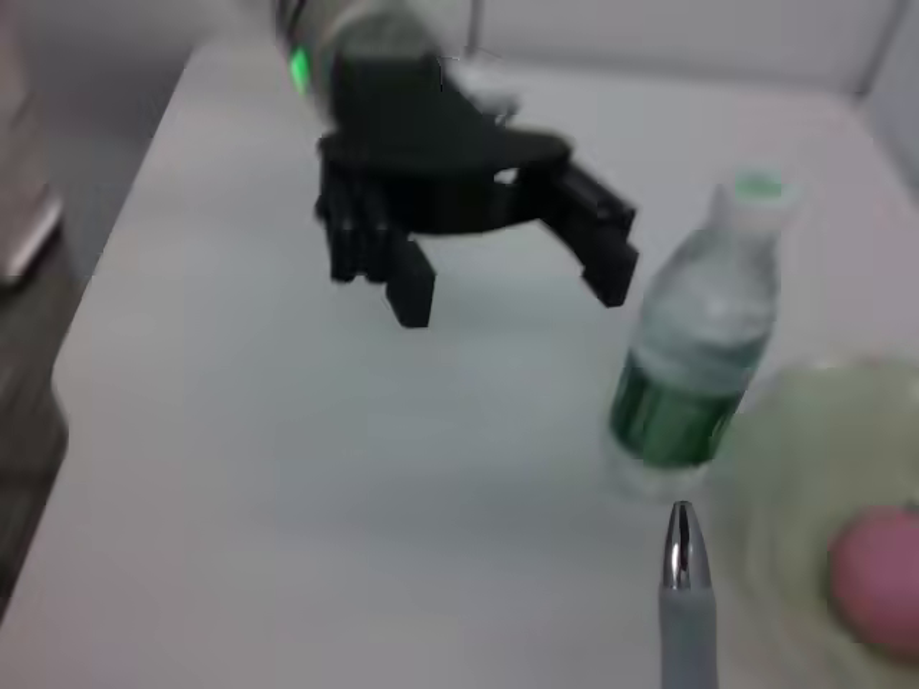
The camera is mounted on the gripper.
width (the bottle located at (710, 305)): 5.7 cm
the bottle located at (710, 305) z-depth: 37.7 cm
